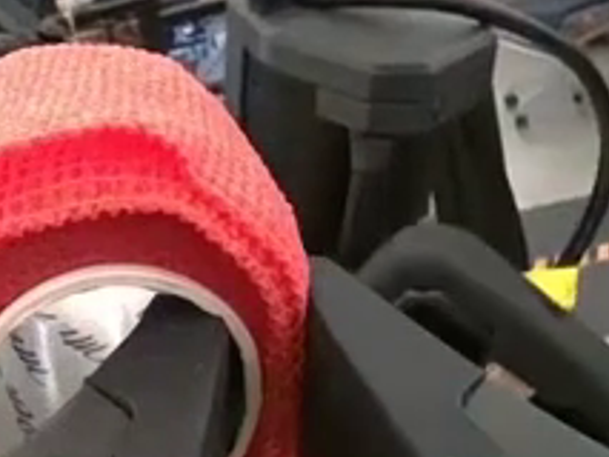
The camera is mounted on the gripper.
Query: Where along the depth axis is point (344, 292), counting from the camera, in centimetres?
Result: 9.7 cm.
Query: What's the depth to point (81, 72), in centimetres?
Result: 11.0 cm.
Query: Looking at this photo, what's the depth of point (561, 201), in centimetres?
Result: 335.5 cm.
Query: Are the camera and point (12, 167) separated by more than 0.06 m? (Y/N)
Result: Y.
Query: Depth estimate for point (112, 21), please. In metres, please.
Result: 3.519 m.
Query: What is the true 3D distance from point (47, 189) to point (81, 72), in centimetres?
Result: 2.6 cm.
